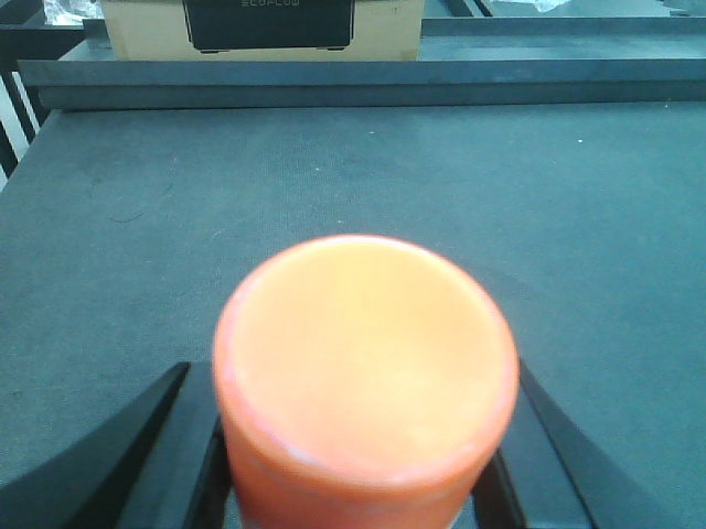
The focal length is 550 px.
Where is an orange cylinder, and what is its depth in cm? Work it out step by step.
Pixel: (366, 358)
Opposite edges: (215, 381), (516, 381)
Span in pixels = 516 − 215 = 301 px
Physical span ≈ 4.5 cm
Depth = focal length × physical span / span in pixels = 550 × 4.5 / 301 = 8.2 cm
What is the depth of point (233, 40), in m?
0.79
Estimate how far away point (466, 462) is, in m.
0.07
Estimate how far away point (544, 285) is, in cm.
59.5
